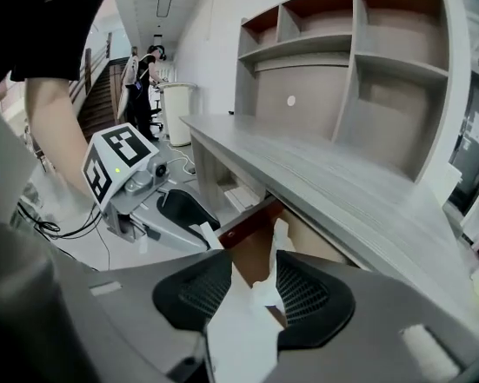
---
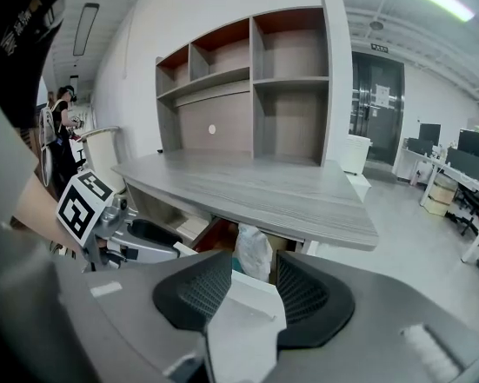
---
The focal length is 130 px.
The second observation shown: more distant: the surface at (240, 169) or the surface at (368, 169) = surface at (368, 169)
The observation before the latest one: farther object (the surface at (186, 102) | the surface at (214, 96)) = surface at (186, 102)
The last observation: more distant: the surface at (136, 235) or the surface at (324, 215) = surface at (136, 235)
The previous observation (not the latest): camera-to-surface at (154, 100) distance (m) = 2.25
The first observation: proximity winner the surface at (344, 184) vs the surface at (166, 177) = surface at (344, 184)
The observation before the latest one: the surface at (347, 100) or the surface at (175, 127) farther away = surface at (175, 127)
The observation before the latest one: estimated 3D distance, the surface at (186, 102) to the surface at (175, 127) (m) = 0.32
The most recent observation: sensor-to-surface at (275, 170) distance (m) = 0.35
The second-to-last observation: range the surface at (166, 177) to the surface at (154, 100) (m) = 3.30
